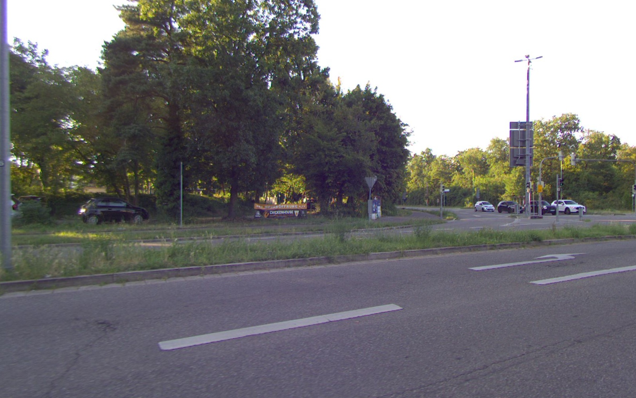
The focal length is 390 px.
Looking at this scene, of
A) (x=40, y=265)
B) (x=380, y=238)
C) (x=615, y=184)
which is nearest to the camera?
(x=40, y=265)

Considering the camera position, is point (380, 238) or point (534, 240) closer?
point (380, 238)

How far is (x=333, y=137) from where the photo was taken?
29.1 m

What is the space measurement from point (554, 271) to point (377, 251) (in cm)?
363

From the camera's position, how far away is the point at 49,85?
1103 inches

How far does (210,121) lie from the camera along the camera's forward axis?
20.4 meters

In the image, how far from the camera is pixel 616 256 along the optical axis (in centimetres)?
910

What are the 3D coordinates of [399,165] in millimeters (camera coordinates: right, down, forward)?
(10395, -4042, 48650)

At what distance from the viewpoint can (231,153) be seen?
20954mm

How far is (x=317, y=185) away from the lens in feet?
95.0

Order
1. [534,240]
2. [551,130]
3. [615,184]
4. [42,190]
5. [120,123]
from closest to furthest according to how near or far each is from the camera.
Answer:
[534,240]
[120,123]
[42,190]
[615,184]
[551,130]

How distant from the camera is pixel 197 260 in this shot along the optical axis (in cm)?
741

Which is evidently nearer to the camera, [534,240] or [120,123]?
[534,240]

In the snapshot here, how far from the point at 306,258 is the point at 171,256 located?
261 centimetres

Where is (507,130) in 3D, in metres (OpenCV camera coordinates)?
(18.29, -6.31, 36.28)

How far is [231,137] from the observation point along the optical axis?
23293 millimetres

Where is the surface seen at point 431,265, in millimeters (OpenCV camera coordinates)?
(2294, 1300, 7763)

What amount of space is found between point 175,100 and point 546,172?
7820 centimetres

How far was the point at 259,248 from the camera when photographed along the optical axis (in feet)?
28.2

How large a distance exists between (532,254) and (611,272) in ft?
6.89

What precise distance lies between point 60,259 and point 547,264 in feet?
31.0

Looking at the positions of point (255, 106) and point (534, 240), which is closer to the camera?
point (534, 240)

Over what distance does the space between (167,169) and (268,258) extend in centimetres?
1815
